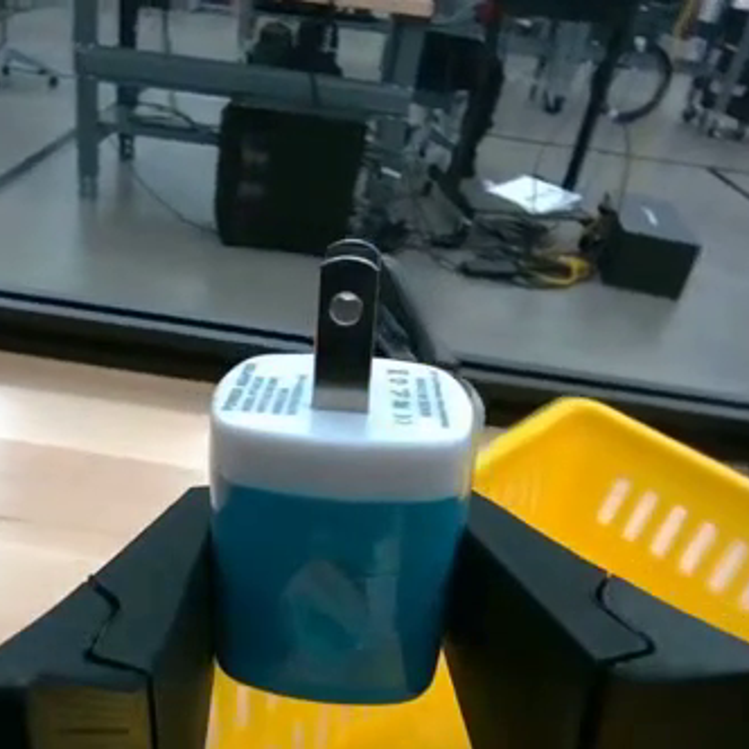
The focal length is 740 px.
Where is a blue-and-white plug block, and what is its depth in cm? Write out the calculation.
Position in the image: (346, 427)
Edge pixels: (212, 452), (468, 491)
Size in the image = √((468 − 212)² + (491 − 452)²) = 259 px
Actual size ≈ 2.9 cm
Depth = focal length × actual size / size in the image = 740 × 2.9 / 259 = 8.3 cm
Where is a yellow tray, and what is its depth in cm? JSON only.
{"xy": [666, 520], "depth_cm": 18.2}
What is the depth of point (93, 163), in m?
2.867
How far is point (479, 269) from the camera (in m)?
2.648
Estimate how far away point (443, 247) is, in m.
2.759
